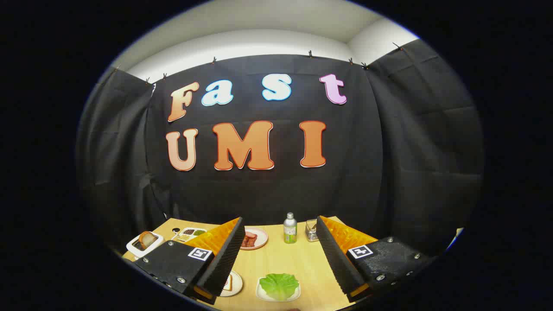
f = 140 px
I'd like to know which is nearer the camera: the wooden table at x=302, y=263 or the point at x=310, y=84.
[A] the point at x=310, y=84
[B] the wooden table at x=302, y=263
[B] the wooden table at x=302, y=263
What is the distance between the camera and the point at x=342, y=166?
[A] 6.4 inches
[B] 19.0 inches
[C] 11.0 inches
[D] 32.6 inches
[D] 32.6 inches
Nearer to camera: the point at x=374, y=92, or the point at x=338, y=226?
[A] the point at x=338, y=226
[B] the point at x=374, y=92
[A] the point at x=338, y=226
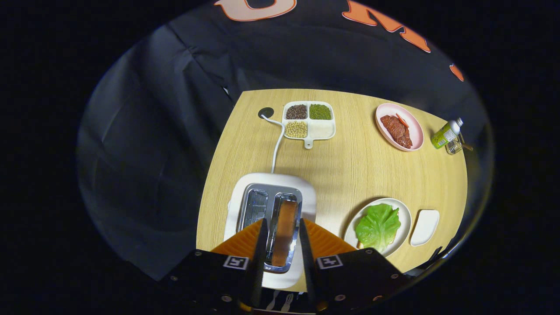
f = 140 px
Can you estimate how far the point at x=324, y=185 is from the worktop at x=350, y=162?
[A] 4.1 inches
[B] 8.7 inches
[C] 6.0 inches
[A] 4.1 inches
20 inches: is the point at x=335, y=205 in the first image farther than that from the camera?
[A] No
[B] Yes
[B] Yes
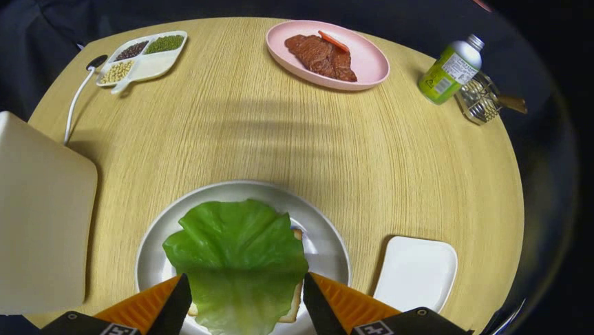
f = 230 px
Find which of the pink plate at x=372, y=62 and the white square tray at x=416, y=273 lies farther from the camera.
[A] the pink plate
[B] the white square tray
[A] the pink plate
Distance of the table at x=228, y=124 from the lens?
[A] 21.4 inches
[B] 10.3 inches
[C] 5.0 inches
[B] 10.3 inches
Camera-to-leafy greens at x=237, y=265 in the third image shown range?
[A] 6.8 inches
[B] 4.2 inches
[A] 6.8 inches
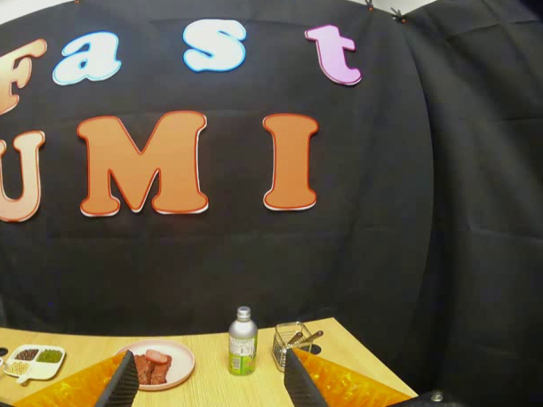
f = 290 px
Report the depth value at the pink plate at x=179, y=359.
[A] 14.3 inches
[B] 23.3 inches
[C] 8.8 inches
[B] 23.3 inches
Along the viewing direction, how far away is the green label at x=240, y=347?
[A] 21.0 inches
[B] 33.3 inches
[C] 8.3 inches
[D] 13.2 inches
[A] 21.0 inches
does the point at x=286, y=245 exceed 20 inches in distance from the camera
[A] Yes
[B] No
[A] Yes
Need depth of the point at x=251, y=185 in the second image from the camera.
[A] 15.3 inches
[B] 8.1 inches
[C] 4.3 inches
[B] 8.1 inches
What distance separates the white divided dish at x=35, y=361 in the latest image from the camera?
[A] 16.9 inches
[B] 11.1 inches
[A] 16.9 inches
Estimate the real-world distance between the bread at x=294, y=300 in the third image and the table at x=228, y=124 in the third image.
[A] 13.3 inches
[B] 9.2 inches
[B] 9.2 inches
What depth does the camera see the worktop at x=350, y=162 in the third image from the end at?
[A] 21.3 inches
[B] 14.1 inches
[B] 14.1 inches
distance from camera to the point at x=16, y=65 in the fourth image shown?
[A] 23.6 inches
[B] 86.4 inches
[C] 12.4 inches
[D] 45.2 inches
[A] 23.6 inches
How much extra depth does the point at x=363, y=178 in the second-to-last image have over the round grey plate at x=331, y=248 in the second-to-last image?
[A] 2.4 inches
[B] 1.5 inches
[A] 2.4 inches
